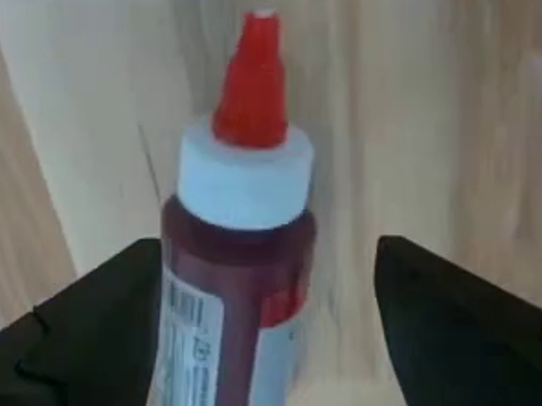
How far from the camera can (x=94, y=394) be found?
0.068 meters

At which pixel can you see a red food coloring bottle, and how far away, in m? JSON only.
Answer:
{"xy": [237, 309], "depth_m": 0.112}

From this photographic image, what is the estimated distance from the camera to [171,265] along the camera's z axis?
11.2cm

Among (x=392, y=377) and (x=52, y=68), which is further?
(x=392, y=377)

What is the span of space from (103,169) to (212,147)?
5.3 cm

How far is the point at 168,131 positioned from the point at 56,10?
3.8 cm

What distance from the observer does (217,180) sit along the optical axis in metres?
0.106

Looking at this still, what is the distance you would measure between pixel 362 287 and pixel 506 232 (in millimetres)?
39

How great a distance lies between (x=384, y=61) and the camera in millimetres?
131

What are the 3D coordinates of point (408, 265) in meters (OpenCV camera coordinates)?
(0.021, 0.009, 0.094)

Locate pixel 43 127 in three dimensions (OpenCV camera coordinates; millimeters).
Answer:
(-57, -19, 144)

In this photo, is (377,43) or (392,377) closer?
(377,43)

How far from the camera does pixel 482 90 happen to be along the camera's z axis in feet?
0.438

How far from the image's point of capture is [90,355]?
2.63 inches

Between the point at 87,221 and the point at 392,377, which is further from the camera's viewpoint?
the point at 392,377

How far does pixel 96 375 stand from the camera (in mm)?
69

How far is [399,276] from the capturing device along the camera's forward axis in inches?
3.76

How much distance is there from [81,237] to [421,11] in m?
0.105
